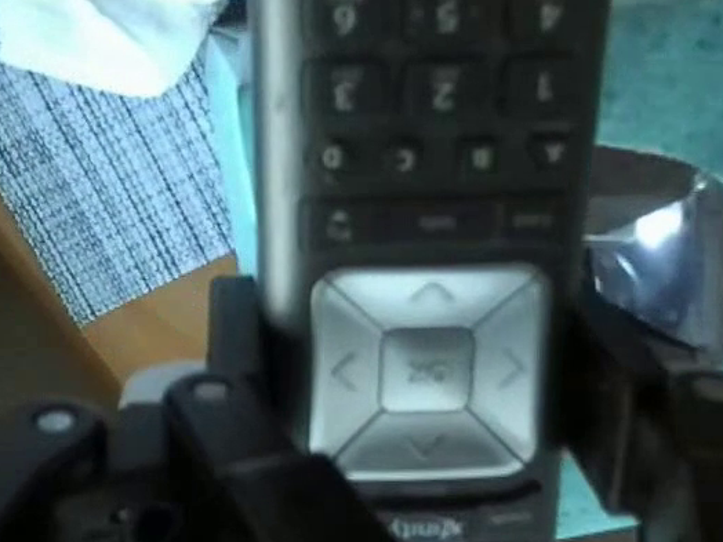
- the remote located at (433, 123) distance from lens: 13.3 cm.
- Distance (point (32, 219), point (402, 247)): 20.8 cm.
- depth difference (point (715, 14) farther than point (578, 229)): 5.6 cm.
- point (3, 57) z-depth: 29.0 cm.
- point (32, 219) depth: 31.6 cm.
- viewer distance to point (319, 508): 9.7 cm.
